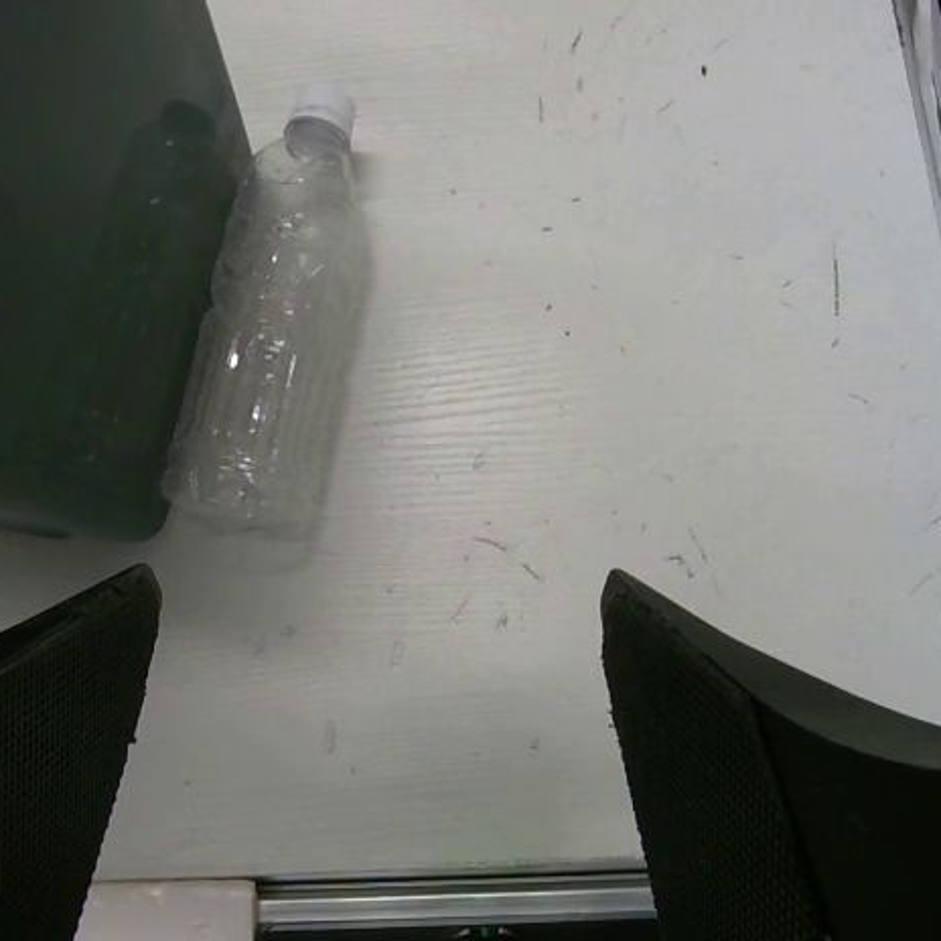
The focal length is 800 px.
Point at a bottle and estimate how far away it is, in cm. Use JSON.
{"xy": [254, 447], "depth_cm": 32.9}
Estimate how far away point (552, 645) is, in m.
0.36
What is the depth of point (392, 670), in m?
0.36
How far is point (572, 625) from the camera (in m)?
0.36
